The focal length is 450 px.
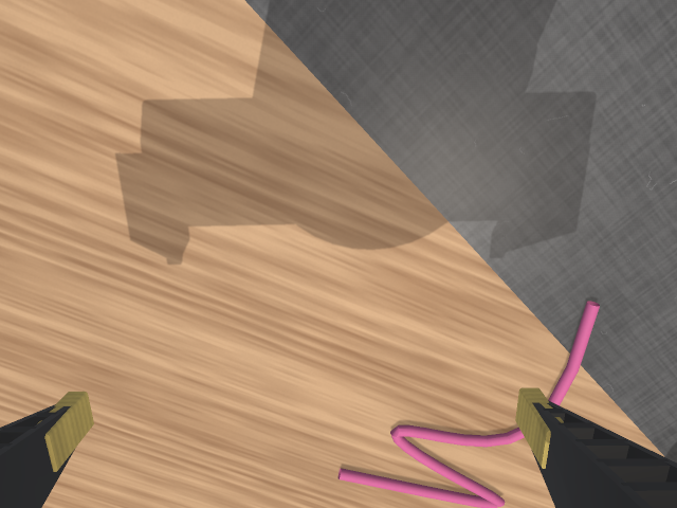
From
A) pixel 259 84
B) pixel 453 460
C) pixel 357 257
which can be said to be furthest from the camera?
pixel 453 460

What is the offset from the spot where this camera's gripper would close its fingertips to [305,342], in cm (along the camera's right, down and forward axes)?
(-0.4, -0.4, 6.2)

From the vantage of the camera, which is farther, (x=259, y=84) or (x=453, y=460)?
(x=453, y=460)

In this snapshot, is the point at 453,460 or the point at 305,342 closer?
the point at 305,342

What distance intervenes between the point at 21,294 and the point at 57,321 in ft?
0.052

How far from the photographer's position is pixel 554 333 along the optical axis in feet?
0.578

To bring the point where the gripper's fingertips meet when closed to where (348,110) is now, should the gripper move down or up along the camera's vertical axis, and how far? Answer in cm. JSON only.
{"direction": "up", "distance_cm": 8.6}

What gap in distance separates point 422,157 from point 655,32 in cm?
8.1

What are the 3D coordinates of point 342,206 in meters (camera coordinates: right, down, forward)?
(0.001, -0.017, 0.158)

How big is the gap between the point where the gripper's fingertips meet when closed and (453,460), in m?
0.115

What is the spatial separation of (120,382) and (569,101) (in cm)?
19.7

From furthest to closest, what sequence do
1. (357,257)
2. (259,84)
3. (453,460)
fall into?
1. (453,460)
2. (357,257)
3. (259,84)

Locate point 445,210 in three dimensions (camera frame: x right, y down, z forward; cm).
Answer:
(3.8, -1.6, 15.9)

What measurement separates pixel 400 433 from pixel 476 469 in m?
0.043

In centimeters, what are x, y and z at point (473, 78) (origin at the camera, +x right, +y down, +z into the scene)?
(4.4, -5.7, 14.5)

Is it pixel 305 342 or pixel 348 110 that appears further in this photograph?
pixel 305 342

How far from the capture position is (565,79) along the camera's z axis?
14.5 centimetres

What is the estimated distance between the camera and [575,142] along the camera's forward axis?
0.498 ft

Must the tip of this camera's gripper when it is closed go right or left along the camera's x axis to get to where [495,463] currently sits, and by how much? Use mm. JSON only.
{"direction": "right", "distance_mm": 78}

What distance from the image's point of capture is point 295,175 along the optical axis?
154 mm

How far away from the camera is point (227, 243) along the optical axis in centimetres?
16.2

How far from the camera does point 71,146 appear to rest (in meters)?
0.150

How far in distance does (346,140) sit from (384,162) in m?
0.015

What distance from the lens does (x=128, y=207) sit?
0.516 feet

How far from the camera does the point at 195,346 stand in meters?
0.176

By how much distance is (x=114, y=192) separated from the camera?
155 millimetres

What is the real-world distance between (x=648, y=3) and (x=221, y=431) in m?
0.217
